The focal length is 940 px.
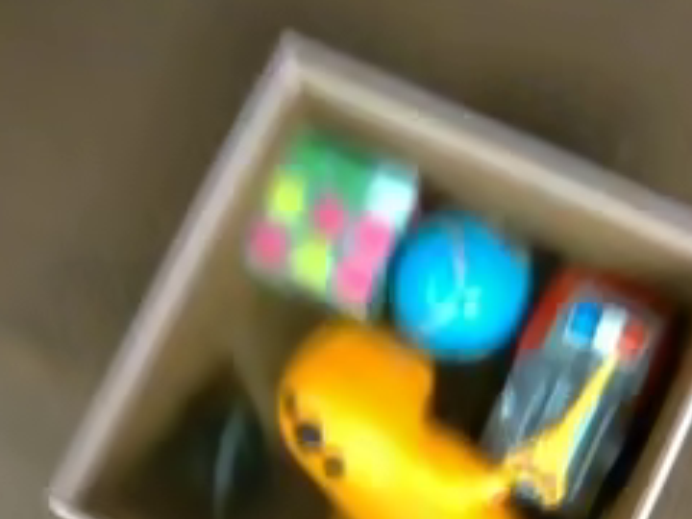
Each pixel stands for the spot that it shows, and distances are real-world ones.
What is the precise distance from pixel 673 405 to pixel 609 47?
20.6cm

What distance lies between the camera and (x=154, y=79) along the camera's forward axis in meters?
0.49

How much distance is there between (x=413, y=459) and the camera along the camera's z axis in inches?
13.79

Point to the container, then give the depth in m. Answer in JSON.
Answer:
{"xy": [165, 335], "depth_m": 0.355}

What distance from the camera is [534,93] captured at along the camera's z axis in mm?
463

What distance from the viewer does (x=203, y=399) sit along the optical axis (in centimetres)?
42.1

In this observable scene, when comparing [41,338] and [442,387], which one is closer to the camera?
[442,387]

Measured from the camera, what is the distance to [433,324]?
0.38m

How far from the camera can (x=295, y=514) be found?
0.42 meters

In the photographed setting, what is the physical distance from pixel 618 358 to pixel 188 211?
0.22m

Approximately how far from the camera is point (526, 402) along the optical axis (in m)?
0.35

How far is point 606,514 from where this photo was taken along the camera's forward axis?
1.203 feet

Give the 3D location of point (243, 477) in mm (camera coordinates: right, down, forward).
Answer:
(-46, 100, 425)

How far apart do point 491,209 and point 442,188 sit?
23 millimetres

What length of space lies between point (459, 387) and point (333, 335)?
0.07 metres

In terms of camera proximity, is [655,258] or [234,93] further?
[234,93]

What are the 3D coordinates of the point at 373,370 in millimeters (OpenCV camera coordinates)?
(12, 45, 373)

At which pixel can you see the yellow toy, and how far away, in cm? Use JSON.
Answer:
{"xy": [405, 491], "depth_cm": 34.9}
